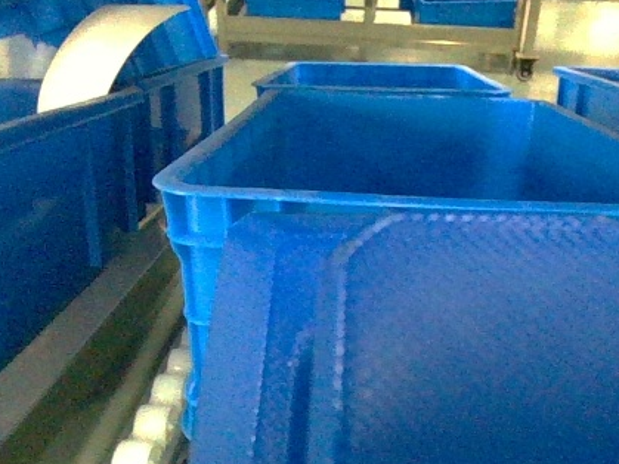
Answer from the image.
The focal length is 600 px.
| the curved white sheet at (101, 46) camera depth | 635 mm |
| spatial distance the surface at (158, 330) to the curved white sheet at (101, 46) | 301 mm |
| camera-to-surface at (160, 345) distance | 533 mm |
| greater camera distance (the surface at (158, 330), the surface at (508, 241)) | the surface at (158, 330) |
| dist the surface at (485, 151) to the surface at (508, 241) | 639 mm |
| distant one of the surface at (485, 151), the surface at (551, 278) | the surface at (485, 151) |
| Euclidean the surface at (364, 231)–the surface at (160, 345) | 481 mm |
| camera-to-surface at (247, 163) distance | 497 mm |
